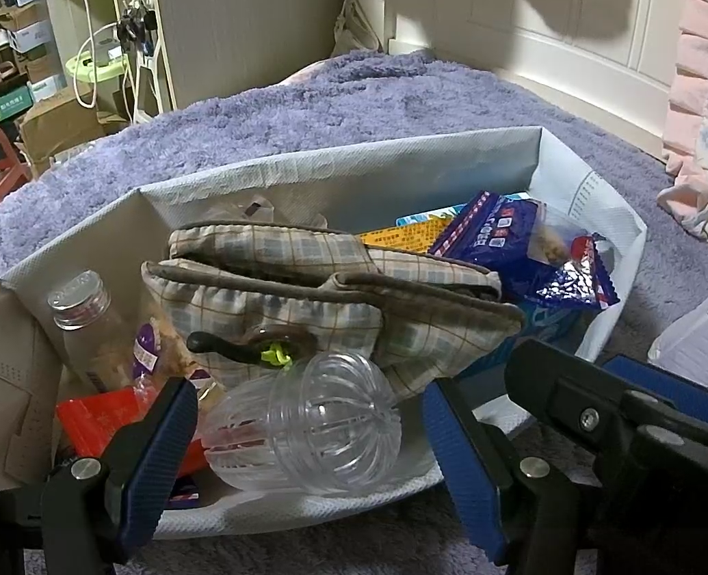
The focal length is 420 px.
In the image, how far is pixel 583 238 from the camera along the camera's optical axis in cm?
18.7

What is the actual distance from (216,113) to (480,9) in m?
0.410

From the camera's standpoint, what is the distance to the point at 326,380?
0.396ft

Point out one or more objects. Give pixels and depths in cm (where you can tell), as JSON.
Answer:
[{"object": "clear bottle", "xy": [305, 427]}, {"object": "full box", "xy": [319, 164], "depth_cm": 21.6}]

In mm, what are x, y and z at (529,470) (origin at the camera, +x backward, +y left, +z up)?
(-76, -37, -37)

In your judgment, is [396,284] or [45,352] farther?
[45,352]

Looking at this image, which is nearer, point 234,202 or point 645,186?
point 234,202

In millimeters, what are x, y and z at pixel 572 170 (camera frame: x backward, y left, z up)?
(-225, -134, 69)

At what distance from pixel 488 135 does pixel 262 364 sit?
0.627 feet

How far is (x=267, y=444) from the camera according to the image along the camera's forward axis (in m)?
0.124

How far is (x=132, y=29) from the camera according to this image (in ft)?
1.857

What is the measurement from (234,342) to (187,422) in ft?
0.106

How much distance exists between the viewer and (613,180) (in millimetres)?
373

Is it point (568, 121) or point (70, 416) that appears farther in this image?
point (568, 121)

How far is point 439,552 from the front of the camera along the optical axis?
16.3 cm

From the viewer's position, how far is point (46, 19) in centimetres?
120.7

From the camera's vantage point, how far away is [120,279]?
200mm

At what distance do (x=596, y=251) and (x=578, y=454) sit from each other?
0.352ft
